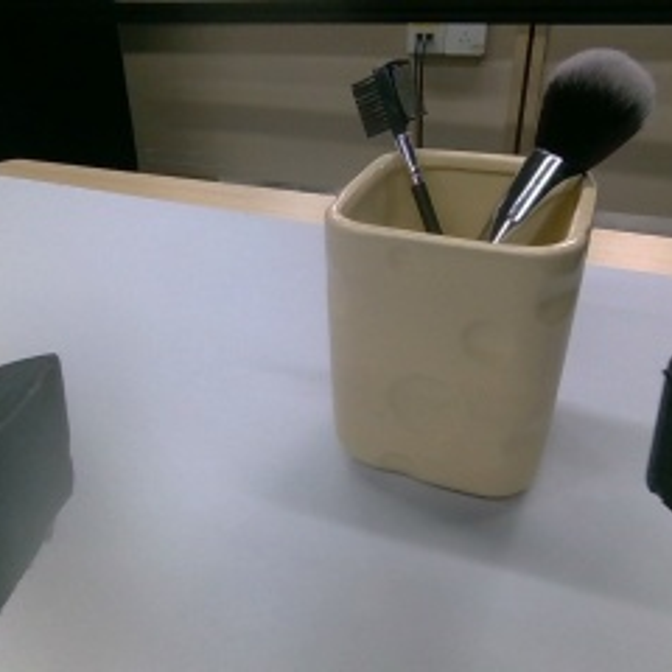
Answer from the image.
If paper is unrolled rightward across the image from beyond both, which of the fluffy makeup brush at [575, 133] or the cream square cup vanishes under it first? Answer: the cream square cup
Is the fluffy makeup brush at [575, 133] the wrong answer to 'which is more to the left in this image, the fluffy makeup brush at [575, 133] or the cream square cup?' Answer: yes
